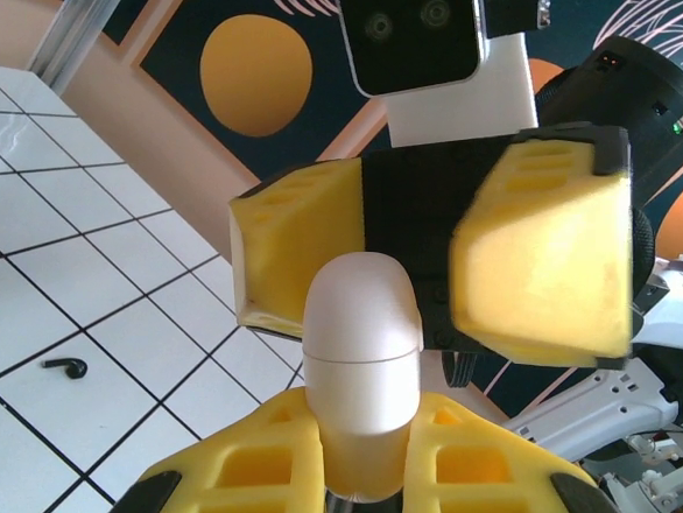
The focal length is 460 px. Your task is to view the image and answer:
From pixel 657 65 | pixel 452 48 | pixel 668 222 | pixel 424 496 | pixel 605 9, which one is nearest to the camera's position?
pixel 424 496

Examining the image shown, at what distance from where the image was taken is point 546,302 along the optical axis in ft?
0.244

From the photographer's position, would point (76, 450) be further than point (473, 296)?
Yes

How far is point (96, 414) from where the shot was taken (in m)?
0.385

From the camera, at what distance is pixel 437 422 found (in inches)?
3.24

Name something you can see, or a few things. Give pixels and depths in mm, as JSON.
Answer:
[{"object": "charging case", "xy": [359, 363], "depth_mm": 75}]

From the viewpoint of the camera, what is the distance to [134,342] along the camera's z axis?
1.540 ft

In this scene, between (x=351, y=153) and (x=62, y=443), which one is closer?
(x=62, y=443)

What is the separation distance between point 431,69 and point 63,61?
0.789 m

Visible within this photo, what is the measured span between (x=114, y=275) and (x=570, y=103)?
1.591 feet

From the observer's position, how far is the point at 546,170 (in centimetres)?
9.3

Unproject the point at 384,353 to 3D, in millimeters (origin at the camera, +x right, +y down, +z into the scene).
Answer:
(7, 16, 75)

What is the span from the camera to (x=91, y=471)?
350 millimetres

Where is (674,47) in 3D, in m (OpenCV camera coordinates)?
(0.441, -0.277, 0.594)

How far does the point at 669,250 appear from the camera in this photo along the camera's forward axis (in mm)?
656

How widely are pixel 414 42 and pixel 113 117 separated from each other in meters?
0.747

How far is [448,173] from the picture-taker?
147mm

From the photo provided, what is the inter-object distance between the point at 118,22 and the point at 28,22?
118 millimetres
